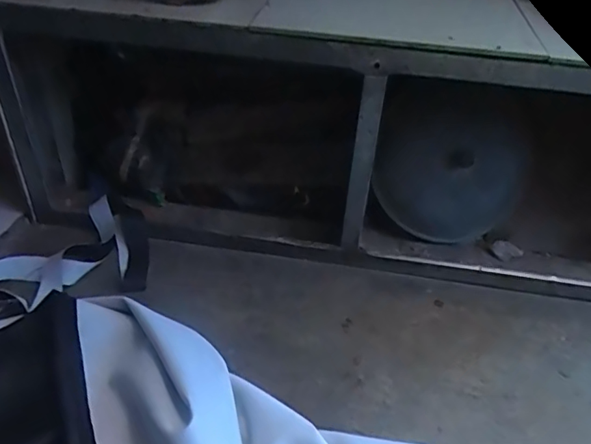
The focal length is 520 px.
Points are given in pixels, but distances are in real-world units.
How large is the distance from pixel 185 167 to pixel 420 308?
0.475 meters

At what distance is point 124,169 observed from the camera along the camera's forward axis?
940mm

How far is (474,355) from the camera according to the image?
779mm

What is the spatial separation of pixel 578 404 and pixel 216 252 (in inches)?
23.17

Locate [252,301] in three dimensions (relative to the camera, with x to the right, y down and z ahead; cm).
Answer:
(-6.7, 12.3, 81.0)

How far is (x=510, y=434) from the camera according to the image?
2.232 feet

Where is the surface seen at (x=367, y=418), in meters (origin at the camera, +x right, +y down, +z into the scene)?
(0.096, 0.260, 0.691)

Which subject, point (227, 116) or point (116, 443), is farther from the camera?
point (227, 116)

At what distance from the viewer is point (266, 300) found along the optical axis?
0.814 meters

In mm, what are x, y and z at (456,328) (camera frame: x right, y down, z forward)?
(253, 167, 819)

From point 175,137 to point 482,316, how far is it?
0.604 metres

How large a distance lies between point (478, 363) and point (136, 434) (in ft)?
1.594

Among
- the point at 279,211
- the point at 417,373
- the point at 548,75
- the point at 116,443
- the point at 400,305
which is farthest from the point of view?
the point at 279,211

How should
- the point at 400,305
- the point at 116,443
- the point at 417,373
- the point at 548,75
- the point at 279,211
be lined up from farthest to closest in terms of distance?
1. the point at 279,211
2. the point at 400,305
3. the point at 417,373
4. the point at 548,75
5. the point at 116,443

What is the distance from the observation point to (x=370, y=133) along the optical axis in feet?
2.567

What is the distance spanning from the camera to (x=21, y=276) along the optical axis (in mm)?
807

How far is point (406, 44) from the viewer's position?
2.258 feet

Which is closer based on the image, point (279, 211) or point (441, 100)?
point (441, 100)

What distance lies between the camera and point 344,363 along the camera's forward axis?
749 millimetres

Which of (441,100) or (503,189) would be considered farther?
(503,189)

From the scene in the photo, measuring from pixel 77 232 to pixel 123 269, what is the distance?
0.439ft

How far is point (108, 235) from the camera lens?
92.0cm

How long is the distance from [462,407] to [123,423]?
43.8 cm
